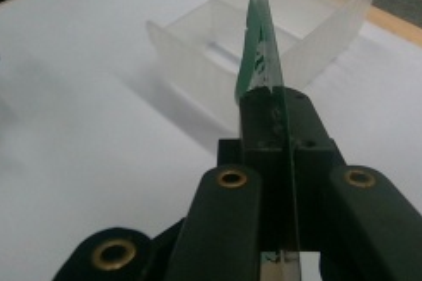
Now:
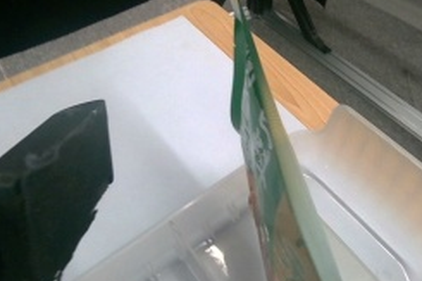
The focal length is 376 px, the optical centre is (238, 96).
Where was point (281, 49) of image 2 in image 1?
hidden
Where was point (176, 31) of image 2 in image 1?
out of view
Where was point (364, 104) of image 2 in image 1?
hidden
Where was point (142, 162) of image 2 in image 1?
[174, 6]
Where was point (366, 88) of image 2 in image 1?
hidden
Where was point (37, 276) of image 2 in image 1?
on the gripper
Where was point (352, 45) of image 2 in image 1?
out of view
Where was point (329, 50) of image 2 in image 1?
out of view
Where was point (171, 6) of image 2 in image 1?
out of view
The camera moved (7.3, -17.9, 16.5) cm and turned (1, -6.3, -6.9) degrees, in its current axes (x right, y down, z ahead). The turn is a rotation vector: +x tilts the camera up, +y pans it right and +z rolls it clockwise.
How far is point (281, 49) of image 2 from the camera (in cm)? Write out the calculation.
In image 1: hidden, so can't triangulate
Estimated depth ≈ 146.0 cm
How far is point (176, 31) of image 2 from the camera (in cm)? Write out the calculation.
In image 1: out of view, so can't triangulate
Estimated depth ≈ 47.1 cm
